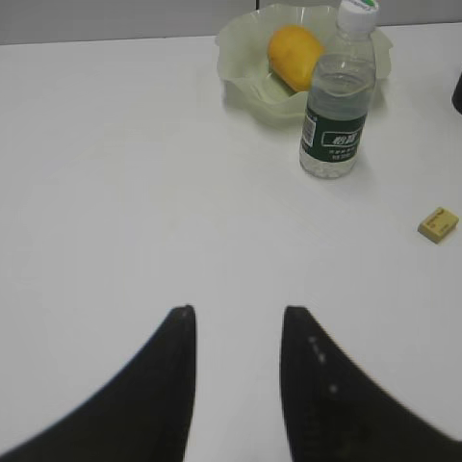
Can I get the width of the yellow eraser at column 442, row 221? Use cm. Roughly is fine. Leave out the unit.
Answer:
2
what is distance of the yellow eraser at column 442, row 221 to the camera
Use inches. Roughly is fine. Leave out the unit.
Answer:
17
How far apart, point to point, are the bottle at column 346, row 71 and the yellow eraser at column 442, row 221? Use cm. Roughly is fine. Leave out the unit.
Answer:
16
